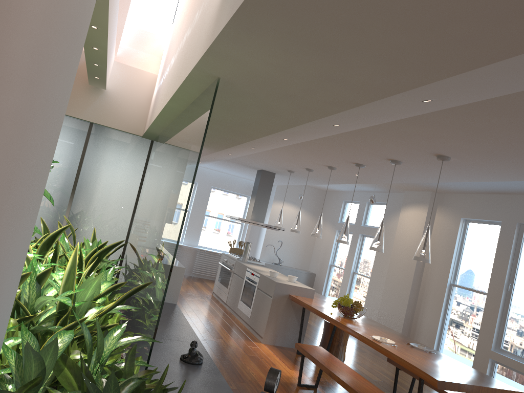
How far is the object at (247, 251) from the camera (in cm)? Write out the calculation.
Opposite edges: (248, 241), (244, 262)
Real size: about 36.6 cm
Size in pixels = sqrt((248 - 244)^2 + (262 - 241)^2) = 21 px
Focal length: about 450 px
Distance from the camera = focal length * real size / size in pixels = 450 * 36.6 / 21 = 784.3 cm
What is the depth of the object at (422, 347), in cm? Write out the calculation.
Opposite edges: (410, 342), (435, 352)
Real size: about 26.3 cm
Size in pixels = sqrt((435 - 410)^2 + (352 - 342)^2) = 27 px
Distance from the camera = focal length * real size / size in pixels = 450 * 26.3 / 27 = 438.3 cm
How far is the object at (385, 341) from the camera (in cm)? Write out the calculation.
Opposite edges: (372, 337), (395, 343)
Real size: about 23.3 cm
Size in pixels = sqrt((395 - 372)^2 + (343 - 337)^2) = 24 px
Distance from the camera = focal length * real size / size in pixels = 450 * 23.3 / 24 = 436.9 cm
